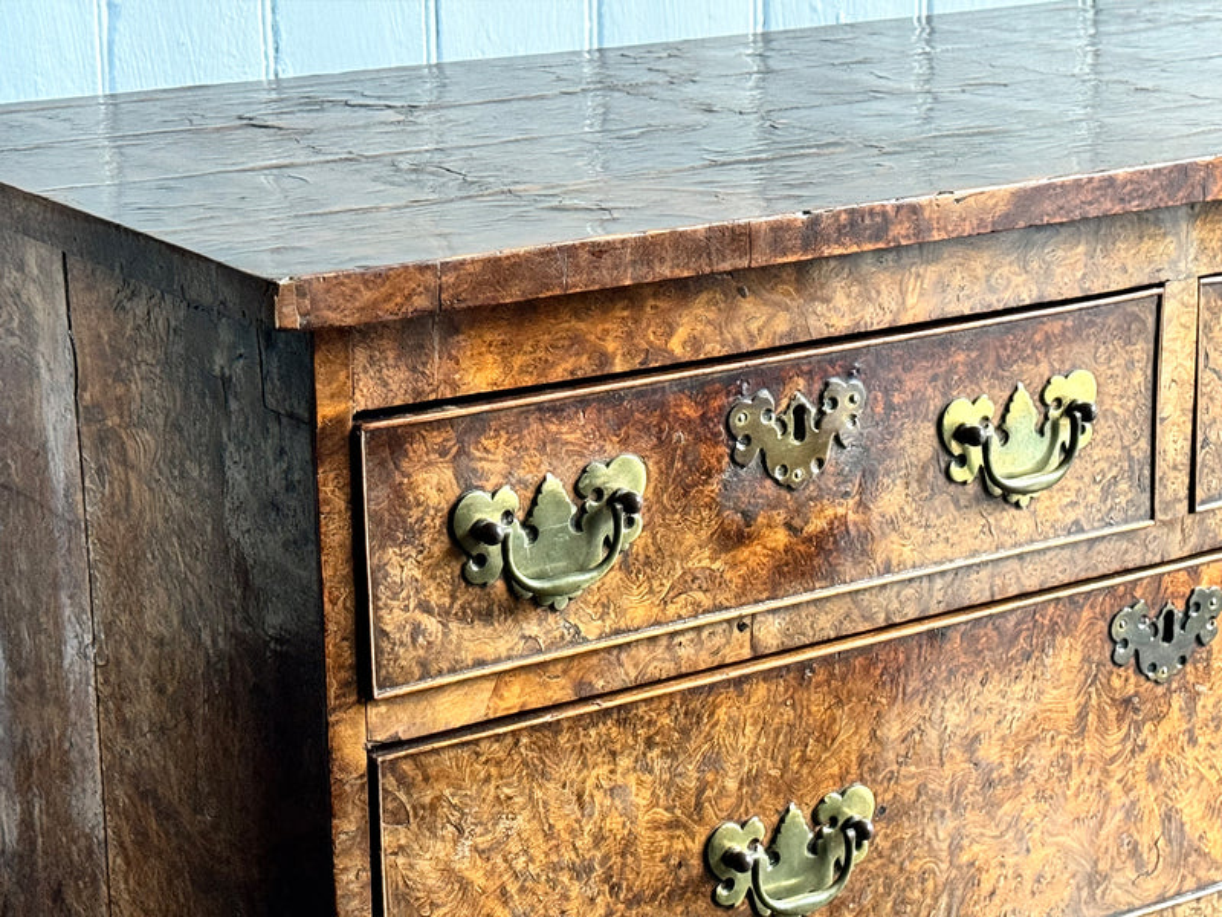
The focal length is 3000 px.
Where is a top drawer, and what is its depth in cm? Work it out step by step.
Location: (743, 506)
Edge pixels: (370, 567), (1152, 396)
Apparent size = √((1152 - 370)² + (567 - 396)²) = 800 px
True size ≈ 39.5 cm
Distance = focal length × true size / apparent size = 3000 × 39.5 / 800 = 148.1 cm
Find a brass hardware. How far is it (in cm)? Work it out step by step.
Location: (553, 532)
Edge pixels: (463, 564), (640, 503)
Apparent size = √((640 - 463)² + (564 - 503)²) = 187 px
True size ≈ 8.9 cm
Distance = focal length × true size / apparent size = 3000 × 8.9 / 187 = 142.8 cm
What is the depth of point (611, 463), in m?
1.43
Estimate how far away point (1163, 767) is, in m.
1.67
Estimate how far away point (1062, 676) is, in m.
1.62
